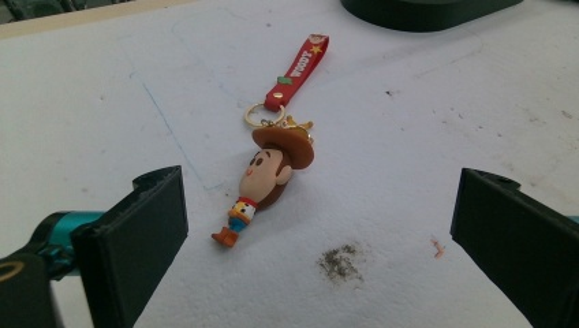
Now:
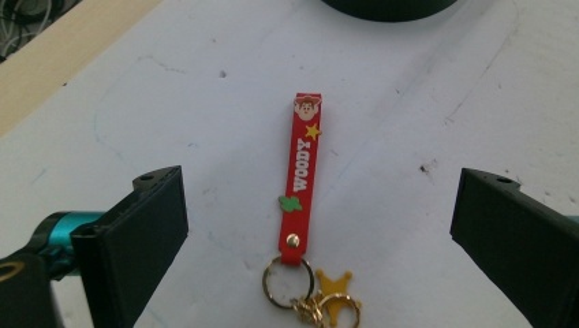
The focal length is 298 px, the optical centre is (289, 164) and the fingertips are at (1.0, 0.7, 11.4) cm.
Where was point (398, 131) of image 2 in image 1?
[376, 73]
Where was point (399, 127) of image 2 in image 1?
[378, 71]
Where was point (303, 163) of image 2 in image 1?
[303, 64]
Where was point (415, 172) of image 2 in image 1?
[382, 93]
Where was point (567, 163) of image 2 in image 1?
[500, 116]
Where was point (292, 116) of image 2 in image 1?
[305, 40]
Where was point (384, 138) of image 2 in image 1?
[365, 73]
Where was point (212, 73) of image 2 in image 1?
[262, 23]
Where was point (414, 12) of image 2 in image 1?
[407, 26]
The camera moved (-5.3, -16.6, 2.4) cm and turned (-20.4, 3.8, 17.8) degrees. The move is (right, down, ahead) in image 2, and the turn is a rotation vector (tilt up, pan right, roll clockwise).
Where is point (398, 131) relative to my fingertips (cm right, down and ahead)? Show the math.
Same point in image 1: (376, 73)
Lens distortion: small
Corrected for the turn = (376, 73) rotated by (20.4, -3.8, -17.8) degrees = (315, -85)
Parallax in y = -85 - 131 = -216 px
Pixels from centre = -85 - 164 = -249 px
Depth = (focal length * move down - pixels from centre * move ahead) / parallax = (298 * (-16.6) - (-249) * 2.4) / (-216) = (-4946.8 - (-597.6)) / (-216) = -4349.2 / (-216) = 20.1 cm
Right of the camera = (x - centre x) * depth / focal length = (398 - 289) * 20.1 / 298 = 7.4 cm
Down from the camera = (y - centre y) * depth / focal length = (131 - 164) * 20.1 / 298 = -2.2 cm
Offset = (right, down, depth) - fingertips = (7.4, -2.2, 20.1) - (1.0, 0.7, 11.4) = (6.4, -2.9, 8.7) cm
Would closing now pinch that exact spot? no
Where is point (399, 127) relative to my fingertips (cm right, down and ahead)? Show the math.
Same point in image 1: (378, 71)
Lens distortion: small
Corrected for the turn = (378, 71) rotated by (20.4, -3.8, -17.8) degrees = (316, -89)
Parallax in y = -89 - 127 = -216 px
Pixels from centre = -89 - 164 = -253 px
Depth = (focal length * move down - pixels from centre * move ahead) / parallax = (298 * (-16.6) - (-253) * 2.4) / (-216) = (-4946.8 - (-607.2)) / (-216) = -4339.6 / (-216) = 20.1 cm
Right of the camera = (x - centre x) * depth / focal length = (399 - 289) * 20.1 / 298 = 7.4 cm
Down from the camera = (y - centre y) * depth / focal length = (127 - 164) * 20.1 / 298 = -2.5 cm
Offset = (right, down, depth) - fingertips = (7.4, -2.5, 20.1) - (1.0, 0.7, 11.4) = (6.4, -3.2, 8.7) cm
Would closing now pinch that exact spot? no
